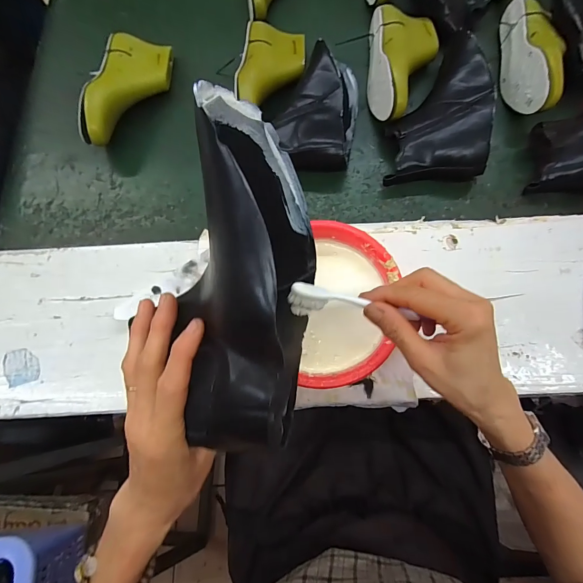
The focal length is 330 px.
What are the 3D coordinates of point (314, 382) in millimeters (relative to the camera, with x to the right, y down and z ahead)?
(25, 99, 361)

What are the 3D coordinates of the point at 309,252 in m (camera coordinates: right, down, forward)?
(0.016, -0.033, 0.274)

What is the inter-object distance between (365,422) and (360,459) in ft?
0.185

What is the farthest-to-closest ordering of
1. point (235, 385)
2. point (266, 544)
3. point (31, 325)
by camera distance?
point (31, 325)
point (266, 544)
point (235, 385)

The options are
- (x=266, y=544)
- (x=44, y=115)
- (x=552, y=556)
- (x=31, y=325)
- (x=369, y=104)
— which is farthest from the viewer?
(x=44, y=115)

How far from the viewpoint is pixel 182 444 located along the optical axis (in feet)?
0.785

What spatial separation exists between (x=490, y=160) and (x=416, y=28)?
25.6cm

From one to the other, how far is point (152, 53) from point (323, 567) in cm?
78.3

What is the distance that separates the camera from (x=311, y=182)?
0.552m

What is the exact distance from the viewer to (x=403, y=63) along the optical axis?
495 millimetres

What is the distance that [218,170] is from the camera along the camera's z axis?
0.187 m

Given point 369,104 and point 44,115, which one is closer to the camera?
point 369,104

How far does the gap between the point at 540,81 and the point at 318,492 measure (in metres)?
0.667

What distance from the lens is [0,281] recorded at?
1.621 ft

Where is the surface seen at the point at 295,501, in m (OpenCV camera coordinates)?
(0.005, 0.260, 0.412)

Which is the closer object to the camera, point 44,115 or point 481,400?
point 481,400

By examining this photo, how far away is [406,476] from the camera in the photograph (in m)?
0.421

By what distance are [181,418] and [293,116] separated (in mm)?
465

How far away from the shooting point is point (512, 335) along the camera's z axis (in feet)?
1.397

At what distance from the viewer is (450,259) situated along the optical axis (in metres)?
0.455

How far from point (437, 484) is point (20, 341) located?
587 millimetres

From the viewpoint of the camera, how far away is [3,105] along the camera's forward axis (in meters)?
0.960

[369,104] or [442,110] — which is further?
[369,104]
